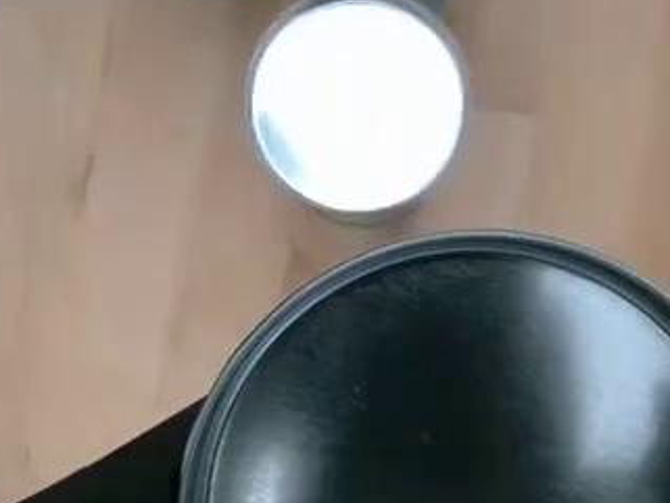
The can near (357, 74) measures 2.6 in across.
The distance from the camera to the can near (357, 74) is 7.9 in.
